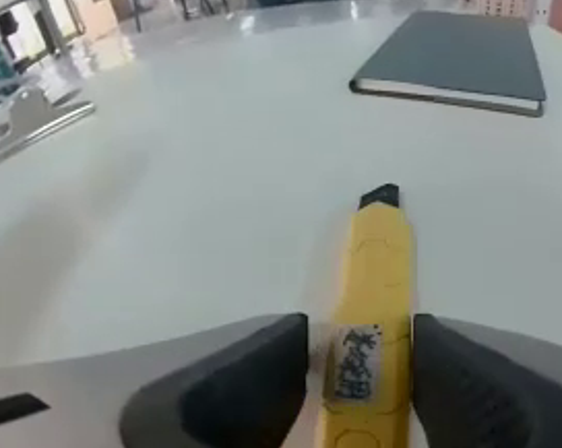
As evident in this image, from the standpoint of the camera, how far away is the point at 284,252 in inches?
6.74

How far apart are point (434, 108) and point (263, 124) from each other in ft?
0.470

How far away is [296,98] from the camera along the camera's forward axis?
27.8cm

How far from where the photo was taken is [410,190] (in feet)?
0.570

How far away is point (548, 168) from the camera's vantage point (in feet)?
0.502

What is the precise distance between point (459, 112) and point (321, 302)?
178mm

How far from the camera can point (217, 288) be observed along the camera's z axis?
168 millimetres

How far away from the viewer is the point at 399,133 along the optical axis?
20.9 cm

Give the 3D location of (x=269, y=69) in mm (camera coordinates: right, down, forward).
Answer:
(-19, -178, 341)

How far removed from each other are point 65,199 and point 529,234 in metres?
0.344

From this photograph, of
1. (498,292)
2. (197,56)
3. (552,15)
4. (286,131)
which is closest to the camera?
(498,292)

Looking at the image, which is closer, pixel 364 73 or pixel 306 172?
pixel 306 172

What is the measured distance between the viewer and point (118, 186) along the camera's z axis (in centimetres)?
25.1

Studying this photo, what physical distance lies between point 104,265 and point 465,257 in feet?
0.692

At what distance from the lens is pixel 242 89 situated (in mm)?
317

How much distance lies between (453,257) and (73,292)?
221mm

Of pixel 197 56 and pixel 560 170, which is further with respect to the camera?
pixel 197 56

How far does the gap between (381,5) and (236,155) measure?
1.220 m

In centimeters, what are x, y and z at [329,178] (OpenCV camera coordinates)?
(3.0, -2.9, 19.8)

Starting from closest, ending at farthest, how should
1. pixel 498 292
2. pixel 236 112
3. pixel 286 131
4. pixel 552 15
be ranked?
pixel 498 292 < pixel 286 131 < pixel 236 112 < pixel 552 15

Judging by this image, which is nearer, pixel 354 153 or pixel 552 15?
pixel 354 153

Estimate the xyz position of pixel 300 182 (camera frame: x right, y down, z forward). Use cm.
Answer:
(1.2, -2.6, 20.2)

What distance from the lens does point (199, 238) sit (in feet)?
0.633
